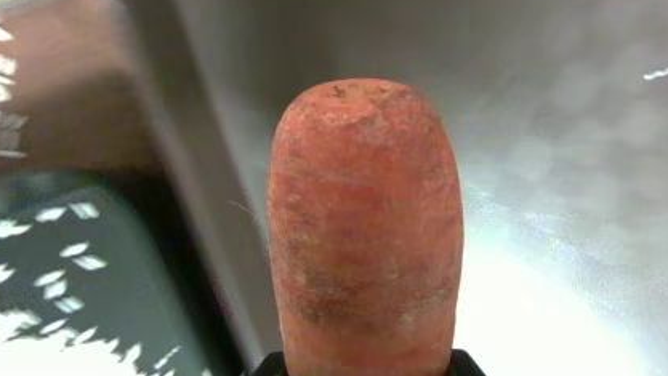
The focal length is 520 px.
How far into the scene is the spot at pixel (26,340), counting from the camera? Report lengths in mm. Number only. 193
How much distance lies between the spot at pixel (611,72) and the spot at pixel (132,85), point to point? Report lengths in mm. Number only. 151
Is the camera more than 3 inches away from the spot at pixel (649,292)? Yes
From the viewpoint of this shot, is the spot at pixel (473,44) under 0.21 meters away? Yes
